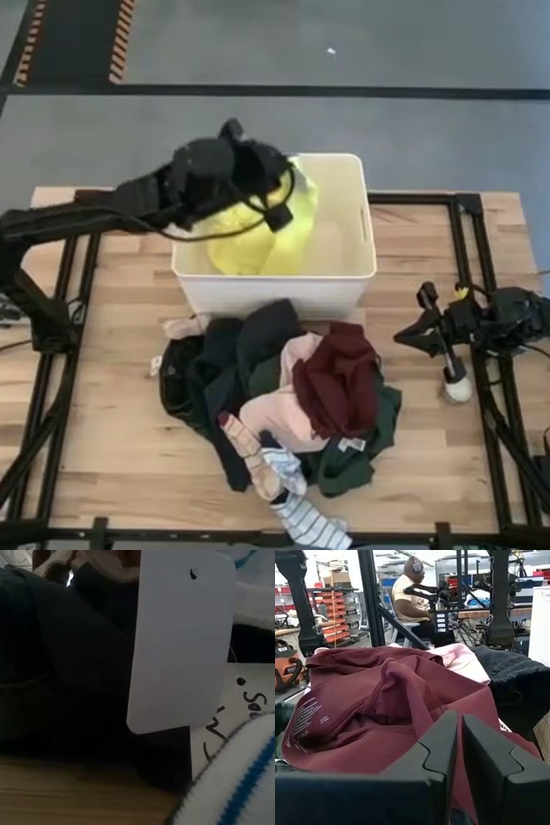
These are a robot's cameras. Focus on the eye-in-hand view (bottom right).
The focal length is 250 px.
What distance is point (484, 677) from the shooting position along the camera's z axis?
0.779 feet

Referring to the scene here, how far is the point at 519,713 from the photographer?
11.22 inches

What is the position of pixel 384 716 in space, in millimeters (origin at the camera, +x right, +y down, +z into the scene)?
(-24, 25, 218)

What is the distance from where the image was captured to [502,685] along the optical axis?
262 millimetres

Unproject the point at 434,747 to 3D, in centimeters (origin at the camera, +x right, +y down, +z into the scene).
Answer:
(0.7, 1.8, 7.2)

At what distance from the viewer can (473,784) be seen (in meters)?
0.088

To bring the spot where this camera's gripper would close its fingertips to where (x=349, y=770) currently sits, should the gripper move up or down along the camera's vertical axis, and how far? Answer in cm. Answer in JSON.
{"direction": "down", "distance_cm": 4.5}

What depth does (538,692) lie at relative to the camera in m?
0.273

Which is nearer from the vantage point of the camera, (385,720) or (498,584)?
(385,720)

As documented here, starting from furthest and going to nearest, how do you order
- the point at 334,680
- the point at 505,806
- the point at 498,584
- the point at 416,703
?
the point at 498,584 → the point at 334,680 → the point at 416,703 → the point at 505,806

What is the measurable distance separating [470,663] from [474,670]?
0.014m

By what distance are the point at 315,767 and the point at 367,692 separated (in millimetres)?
75

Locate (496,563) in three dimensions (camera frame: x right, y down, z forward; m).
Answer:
(0.225, -0.330, 0.637)

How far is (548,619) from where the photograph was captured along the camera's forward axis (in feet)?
1.015

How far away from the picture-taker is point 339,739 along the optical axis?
225 millimetres

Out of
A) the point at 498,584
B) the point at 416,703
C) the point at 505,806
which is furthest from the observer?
the point at 498,584

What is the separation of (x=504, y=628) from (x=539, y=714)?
17.97 inches

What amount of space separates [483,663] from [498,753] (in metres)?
0.243

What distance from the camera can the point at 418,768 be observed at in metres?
0.061

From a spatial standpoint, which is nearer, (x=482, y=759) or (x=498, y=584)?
(x=482, y=759)

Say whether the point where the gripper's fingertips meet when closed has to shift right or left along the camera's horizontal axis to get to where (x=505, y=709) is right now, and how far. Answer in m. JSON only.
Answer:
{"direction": "right", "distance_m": 0.089}

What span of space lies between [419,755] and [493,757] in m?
0.021

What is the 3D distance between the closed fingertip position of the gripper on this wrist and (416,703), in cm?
7.5

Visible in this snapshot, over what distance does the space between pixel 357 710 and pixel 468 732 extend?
0.149 meters

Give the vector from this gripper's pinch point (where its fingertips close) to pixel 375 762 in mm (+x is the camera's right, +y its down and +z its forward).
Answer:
(-48, 40, 89)

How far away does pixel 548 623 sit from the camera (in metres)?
0.313

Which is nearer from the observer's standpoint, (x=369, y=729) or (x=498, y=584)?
(x=369, y=729)
